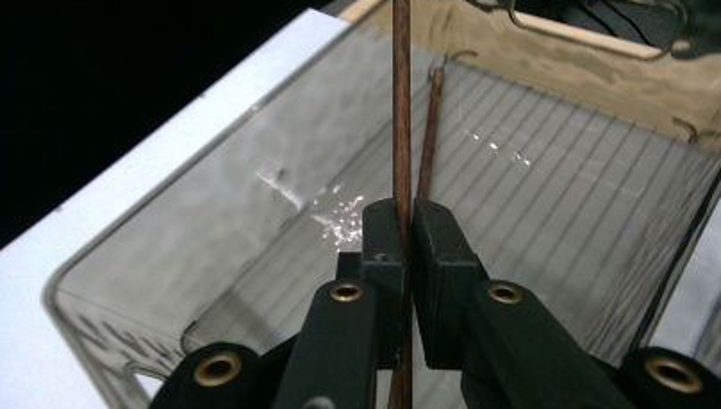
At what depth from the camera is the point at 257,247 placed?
210mm

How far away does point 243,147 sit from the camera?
0.169 meters

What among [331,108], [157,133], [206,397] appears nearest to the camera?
[206,397]

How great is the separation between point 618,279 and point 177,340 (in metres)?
0.207

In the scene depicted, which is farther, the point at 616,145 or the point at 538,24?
the point at 538,24

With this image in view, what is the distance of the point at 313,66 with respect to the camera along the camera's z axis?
0.175 m

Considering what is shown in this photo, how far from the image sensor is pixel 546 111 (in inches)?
8.87

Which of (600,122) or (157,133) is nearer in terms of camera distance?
(600,122)

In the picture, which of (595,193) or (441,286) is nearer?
(441,286)

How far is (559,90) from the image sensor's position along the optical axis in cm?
23.1

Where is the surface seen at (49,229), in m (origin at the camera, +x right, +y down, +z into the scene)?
(-0.205, 0.016, 0.255)

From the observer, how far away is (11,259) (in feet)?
0.809

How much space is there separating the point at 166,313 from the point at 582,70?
25.5cm

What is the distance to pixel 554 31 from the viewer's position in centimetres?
21.9

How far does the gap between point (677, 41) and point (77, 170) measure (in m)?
0.392

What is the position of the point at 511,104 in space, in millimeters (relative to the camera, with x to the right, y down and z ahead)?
(91, -61, 234)

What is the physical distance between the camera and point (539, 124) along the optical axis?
0.727 feet

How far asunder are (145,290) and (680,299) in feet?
0.742

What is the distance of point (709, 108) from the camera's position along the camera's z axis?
7.41 inches

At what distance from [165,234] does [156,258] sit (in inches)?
0.44

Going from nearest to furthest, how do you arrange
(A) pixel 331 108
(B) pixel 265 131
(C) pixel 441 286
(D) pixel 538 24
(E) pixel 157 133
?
(C) pixel 441 286
(B) pixel 265 131
(A) pixel 331 108
(D) pixel 538 24
(E) pixel 157 133

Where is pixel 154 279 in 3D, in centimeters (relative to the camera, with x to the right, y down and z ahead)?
(-8.9, 3.2, 16.7)

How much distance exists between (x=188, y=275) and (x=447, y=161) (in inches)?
5.78
